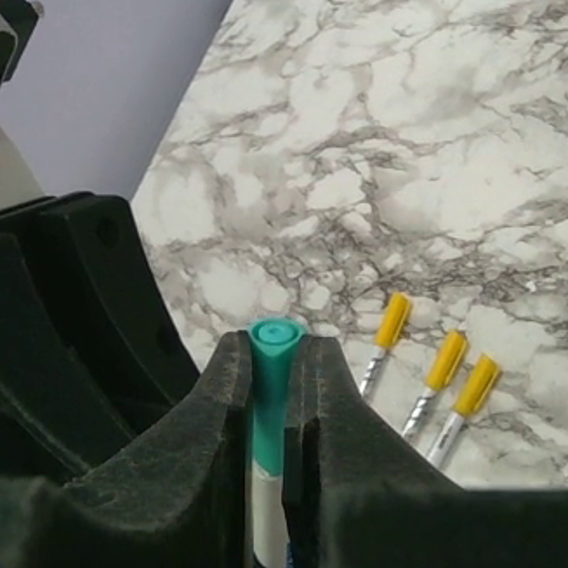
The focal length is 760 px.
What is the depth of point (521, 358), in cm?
47.7
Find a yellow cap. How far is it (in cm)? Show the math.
Pixel: (483, 374)
Opposite edges: (462, 416), (492, 361)
Apparent size = sqrt((492 - 462)**2 + (416 - 361)**2) = 63 px
Real size ~ 3.9 cm
Distance from the camera = focal length * real size / apparent size = 760 * 3.9 / 63 = 47.0 cm
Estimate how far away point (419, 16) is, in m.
0.67
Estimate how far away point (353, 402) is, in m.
0.10
